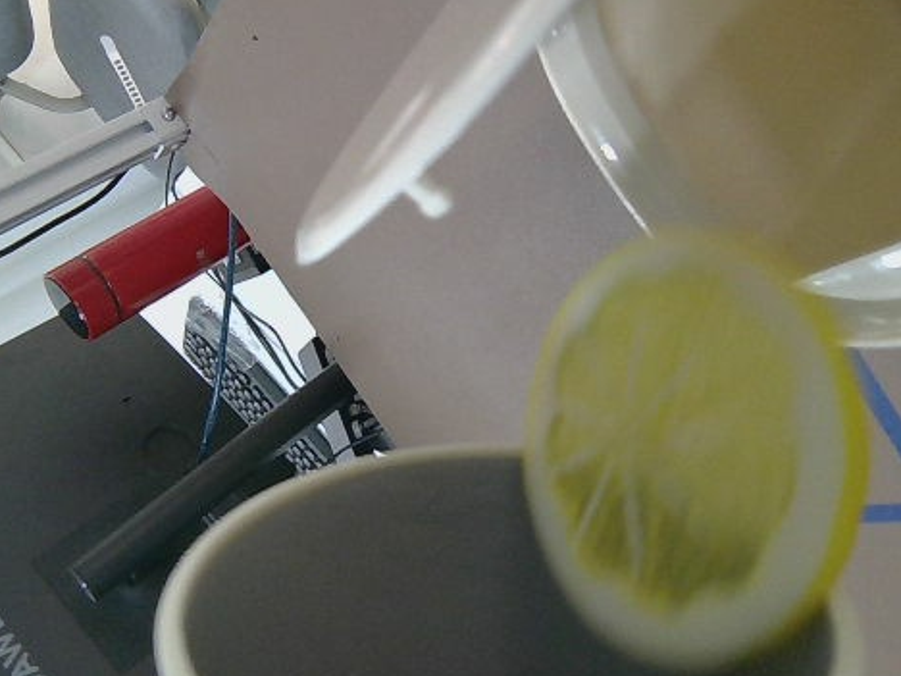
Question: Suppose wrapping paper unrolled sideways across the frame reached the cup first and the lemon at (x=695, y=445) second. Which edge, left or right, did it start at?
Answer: Left.

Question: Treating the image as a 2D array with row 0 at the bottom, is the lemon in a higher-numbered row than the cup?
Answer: Yes.

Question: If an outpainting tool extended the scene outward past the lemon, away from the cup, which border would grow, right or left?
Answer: Right.

